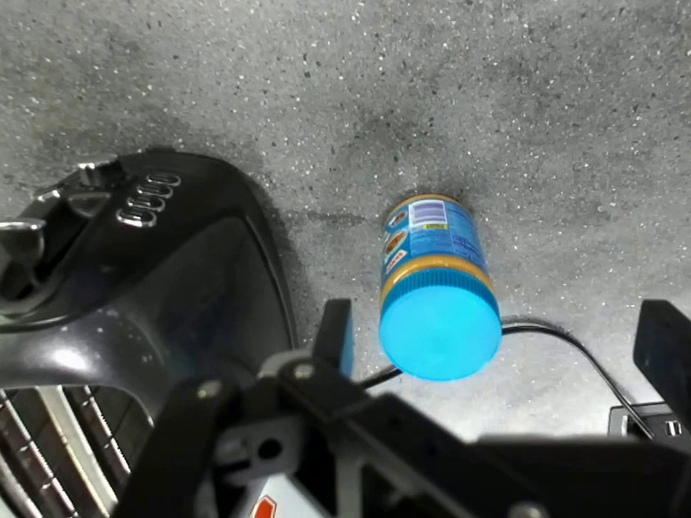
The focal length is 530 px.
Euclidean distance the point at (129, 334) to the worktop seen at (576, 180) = 319 millimetres
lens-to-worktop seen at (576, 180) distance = 386 millimetres
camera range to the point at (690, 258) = 413 millimetres
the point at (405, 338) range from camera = 307 millimetres
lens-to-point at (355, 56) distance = 353 millimetres
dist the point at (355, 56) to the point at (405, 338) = 189 millimetres
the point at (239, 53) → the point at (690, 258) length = 384 millimetres
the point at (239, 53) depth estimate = 358 millimetres
